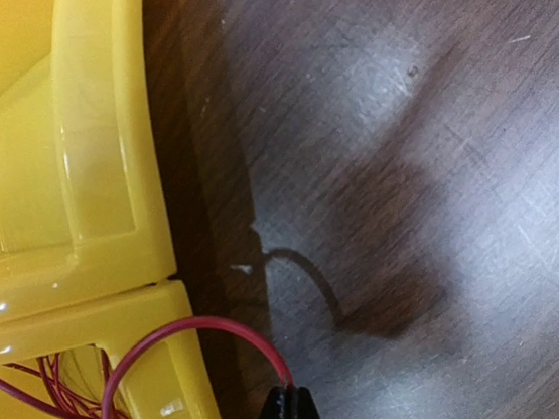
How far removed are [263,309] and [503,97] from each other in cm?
10.6

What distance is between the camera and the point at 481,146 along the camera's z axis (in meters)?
0.087

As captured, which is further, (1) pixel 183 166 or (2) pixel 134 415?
(1) pixel 183 166

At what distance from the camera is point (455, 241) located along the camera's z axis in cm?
9.3

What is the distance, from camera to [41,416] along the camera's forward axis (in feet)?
0.552

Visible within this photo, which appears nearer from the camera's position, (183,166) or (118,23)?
(118,23)

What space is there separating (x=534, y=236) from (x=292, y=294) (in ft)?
0.269

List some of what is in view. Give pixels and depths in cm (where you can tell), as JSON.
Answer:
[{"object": "thin red cable", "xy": [197, 323]}, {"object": "yellow bin", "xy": [87, 176], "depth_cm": 8.2}]

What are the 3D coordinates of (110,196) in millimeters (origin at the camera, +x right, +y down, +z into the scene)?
(-46, -4, 84)

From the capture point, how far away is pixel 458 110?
0.088m

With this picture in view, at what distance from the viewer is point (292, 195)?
0.354ft

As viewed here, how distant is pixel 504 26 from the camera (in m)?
0.078

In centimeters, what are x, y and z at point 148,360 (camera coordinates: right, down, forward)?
(-3.8, 4.3, 8.7)

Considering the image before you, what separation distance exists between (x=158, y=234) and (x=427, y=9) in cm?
10.4

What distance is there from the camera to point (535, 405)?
0.087 meters

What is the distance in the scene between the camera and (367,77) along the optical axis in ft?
0.312

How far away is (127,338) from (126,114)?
6.2 centimetres
